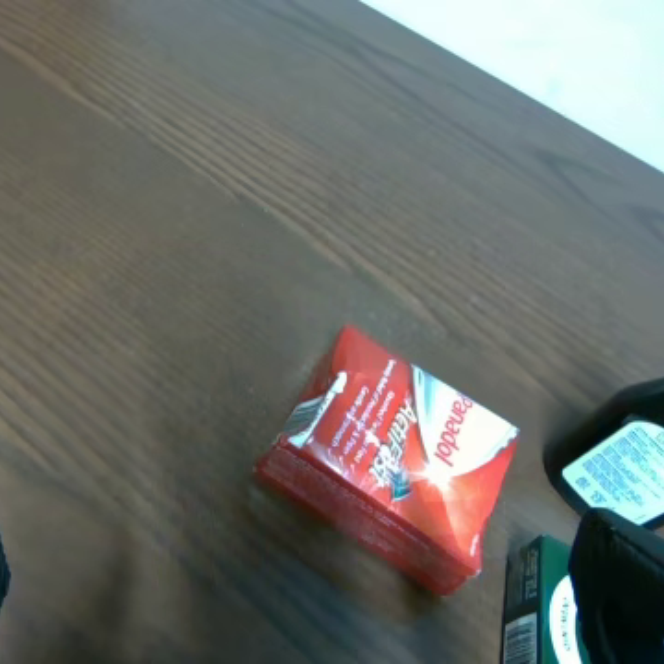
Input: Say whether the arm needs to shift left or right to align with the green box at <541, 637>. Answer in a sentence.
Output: The green box at <541, 637> lies to the gripper's right.
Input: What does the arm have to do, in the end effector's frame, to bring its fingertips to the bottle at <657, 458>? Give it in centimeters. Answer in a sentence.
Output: The TCP reaches the bottle at <657, 458> after a tool-frame translation of 15.1 cm to the right, 7.4 cm down and 11.6 cm forward.
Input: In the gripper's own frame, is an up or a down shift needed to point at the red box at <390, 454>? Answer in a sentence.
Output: In the tool frame, pointing straight at the red box at <390, 454> requires the gripper to move down.
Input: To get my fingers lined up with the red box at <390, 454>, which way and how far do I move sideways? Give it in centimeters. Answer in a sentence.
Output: The side offset from the fingertips to the red box at <390, 454> works out to 4.4 cm to the right.
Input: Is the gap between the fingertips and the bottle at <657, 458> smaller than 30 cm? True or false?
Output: true
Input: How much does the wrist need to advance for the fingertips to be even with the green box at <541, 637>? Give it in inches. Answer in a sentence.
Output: The gripper's remaining advance to be level with the green box at <541, 637> is 2.6 in.
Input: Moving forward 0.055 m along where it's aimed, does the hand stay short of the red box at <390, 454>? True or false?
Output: true
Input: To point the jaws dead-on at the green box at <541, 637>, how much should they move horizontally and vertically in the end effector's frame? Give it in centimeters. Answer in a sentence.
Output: The sideways and vertical offset from the gripper's axis to the green box at <541, 637> is 9.2 cm to the right and 11.0 cm down.
